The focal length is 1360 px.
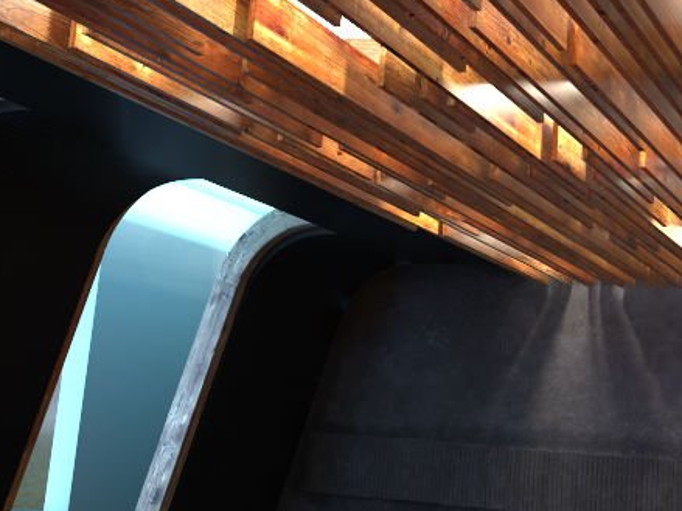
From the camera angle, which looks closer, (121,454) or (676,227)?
(676,227)

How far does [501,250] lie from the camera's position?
857cm

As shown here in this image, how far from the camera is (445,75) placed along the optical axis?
4764 mm

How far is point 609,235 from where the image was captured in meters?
7.77

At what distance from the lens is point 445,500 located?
10200mm

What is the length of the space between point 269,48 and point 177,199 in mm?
6474

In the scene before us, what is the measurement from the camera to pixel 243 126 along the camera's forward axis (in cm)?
573

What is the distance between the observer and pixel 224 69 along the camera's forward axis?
16.1 feet

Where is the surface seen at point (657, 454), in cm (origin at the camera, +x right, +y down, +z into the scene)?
(222, 138, 961)

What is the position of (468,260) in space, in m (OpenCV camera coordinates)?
(0.95, 0.03, 10.14)

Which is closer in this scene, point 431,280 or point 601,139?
point 601,139

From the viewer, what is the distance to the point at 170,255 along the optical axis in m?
10.8

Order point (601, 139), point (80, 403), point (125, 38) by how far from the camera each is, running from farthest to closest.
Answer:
point (80, 403) > point (601, 139) > point (125, 38)

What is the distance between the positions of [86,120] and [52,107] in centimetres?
23

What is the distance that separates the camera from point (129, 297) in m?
10.3

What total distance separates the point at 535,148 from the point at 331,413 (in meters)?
5.33

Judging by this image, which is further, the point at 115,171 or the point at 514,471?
the point at 514,471

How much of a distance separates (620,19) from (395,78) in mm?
1123

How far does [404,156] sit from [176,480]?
4092 mm

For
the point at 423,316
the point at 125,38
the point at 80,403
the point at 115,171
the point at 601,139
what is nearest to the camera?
the point at 125,38

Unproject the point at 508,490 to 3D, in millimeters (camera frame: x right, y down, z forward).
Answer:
(1216, 1678, 10015)

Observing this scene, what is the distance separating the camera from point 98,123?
6.43 metres

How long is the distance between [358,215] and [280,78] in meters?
3.53
